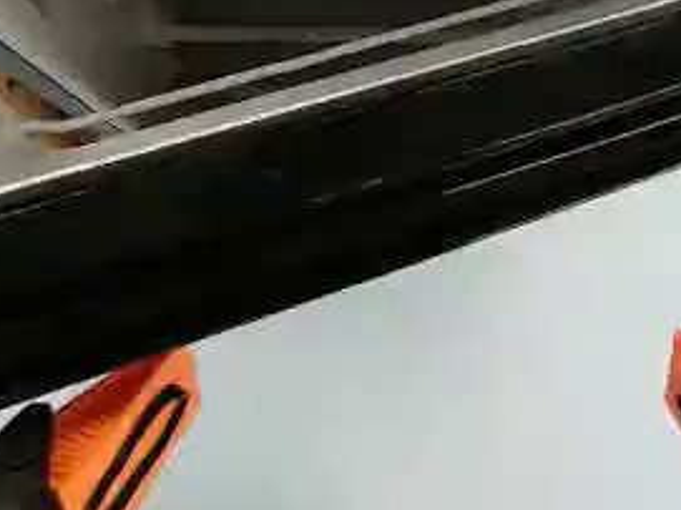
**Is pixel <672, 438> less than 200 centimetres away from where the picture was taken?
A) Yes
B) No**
A) Yes

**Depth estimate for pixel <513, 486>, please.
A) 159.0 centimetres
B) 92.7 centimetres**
B) 92.7 centimetres

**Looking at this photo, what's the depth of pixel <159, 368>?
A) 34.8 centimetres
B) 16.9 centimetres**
B) 16.9 centimetres

